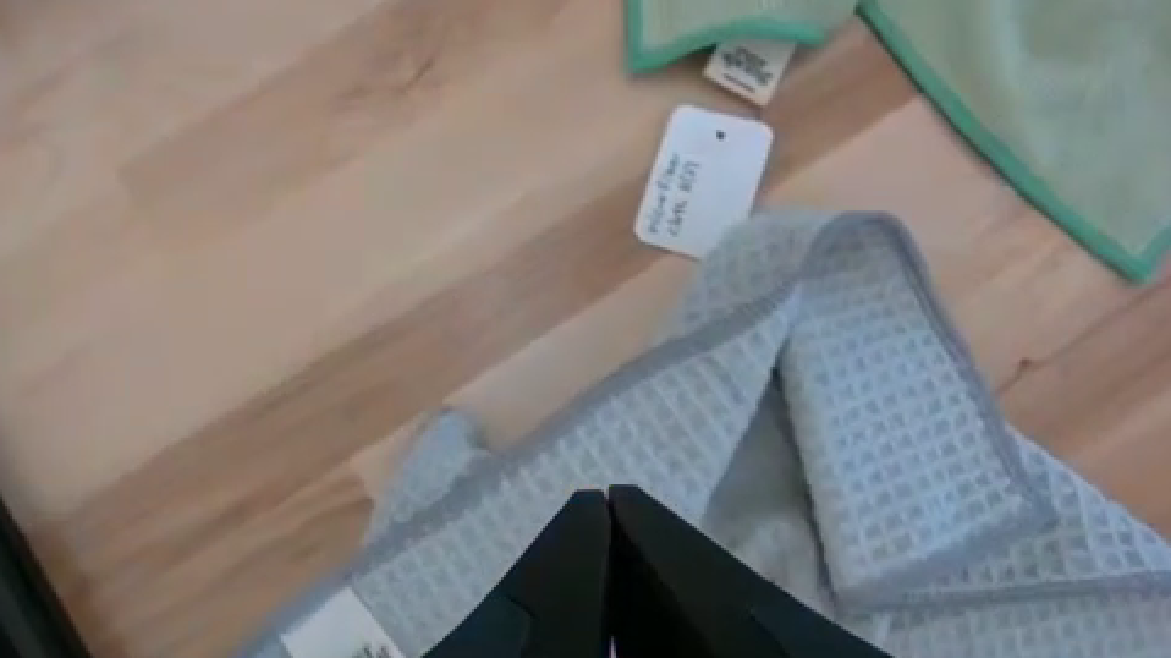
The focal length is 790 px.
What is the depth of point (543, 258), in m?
0.271
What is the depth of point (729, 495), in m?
0.241
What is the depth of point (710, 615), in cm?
6.9
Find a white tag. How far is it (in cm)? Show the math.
Pixel: (707, 170)
Edge pixels: (680, 253), (726, 116)
Span in pixels = sqrt((726 - 680)^2 + (253 - 116)^2) = 145 px
True span: about 5.1 cm
Depth = focal length * true span / span in pixels = 790 * 5.1 / 145 = 27.8 cm
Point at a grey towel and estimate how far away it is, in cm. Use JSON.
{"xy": [800, 421], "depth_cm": 23.9}
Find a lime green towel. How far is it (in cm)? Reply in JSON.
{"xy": [1098, 50], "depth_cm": 26.9}
